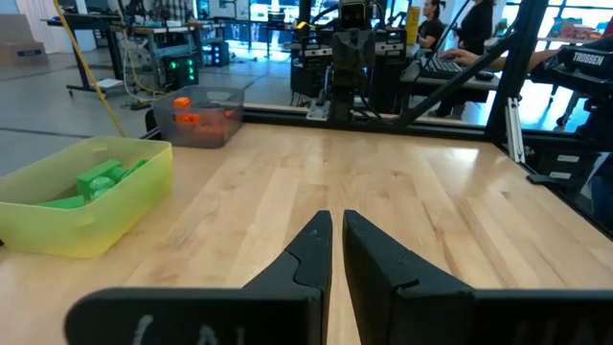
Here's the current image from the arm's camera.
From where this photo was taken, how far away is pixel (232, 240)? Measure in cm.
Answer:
36.5
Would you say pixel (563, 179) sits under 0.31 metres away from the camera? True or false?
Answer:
False
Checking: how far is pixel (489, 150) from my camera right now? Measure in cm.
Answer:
68.6
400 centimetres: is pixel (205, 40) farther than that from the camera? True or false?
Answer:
True
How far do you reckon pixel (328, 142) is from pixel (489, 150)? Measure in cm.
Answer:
36.2
